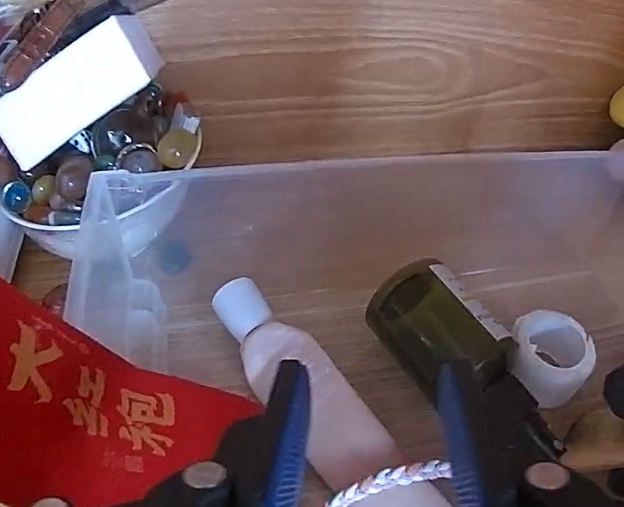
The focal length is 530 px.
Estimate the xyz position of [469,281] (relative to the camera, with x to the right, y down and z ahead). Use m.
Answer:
(0.079, 0.014, 0.258)

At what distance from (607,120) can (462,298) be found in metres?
0.250

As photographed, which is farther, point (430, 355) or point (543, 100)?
point (543, 100)

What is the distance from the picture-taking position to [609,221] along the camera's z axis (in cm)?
25.1

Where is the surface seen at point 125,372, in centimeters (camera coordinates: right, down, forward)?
(-5.5, 3.4, 14.4)

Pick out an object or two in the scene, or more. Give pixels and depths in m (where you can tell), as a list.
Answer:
- clear plastic bin (378, 195)
- dark green bottle (421, 324): 0.187 m
- braided pink-white bracelet (378, 483)
- red packet (52, 401): 0.110 m
- white ring roll (559, 358)
- pink-white tube (334, 415): 0.188 m

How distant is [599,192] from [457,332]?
0.401ft

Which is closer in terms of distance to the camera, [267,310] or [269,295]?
[267,310]

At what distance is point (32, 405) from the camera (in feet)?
0.343

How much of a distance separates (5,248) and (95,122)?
0.258 ft

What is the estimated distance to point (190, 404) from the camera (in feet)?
0.504

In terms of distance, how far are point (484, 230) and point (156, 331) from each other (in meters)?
0.157

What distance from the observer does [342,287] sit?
0.248 m

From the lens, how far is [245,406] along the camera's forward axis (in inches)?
6.76

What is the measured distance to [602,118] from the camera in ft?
1.113

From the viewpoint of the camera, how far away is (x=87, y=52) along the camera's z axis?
0.191 m

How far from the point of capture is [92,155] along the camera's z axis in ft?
0.735

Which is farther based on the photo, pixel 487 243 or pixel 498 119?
pixel 498 119
